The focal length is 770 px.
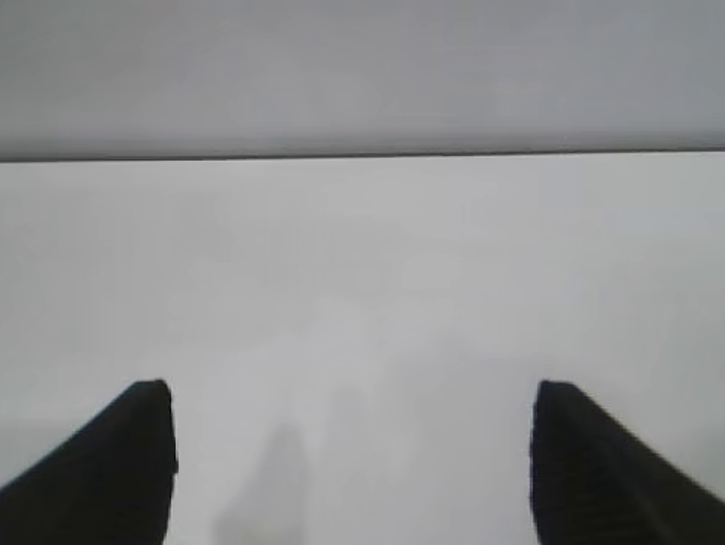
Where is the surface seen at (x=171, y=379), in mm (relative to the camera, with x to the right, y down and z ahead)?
(-65, 36, 266)

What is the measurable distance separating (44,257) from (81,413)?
57 millimetres

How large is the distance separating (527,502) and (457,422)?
0.038 m

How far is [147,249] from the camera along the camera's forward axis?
281 mm

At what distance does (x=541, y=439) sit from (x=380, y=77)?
0.710ft

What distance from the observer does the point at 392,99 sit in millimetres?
322

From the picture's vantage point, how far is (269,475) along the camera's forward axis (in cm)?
26.4

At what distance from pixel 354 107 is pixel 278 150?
0.040 meters

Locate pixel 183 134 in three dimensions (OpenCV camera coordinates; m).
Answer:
(-0.073, -0.056, 0.315)

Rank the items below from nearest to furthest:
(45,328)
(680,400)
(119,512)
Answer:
(119,512), (45,328), (680,400)

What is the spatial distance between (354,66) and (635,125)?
0.496ft

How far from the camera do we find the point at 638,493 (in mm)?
89

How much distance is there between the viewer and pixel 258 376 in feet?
0.903

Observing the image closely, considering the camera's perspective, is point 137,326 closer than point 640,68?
Yes

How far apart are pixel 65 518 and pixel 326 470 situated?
0.194 m

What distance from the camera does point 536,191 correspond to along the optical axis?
343 millimetres

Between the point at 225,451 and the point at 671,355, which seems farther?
the point at 671,355

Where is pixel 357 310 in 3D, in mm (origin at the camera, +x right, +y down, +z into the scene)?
(-2, 14, 296)

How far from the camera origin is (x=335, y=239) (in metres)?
0.304

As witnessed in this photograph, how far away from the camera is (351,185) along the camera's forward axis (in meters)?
0.316

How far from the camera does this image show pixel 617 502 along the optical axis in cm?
9.1

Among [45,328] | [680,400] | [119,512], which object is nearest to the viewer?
[119,512]

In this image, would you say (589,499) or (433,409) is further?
(433,409)
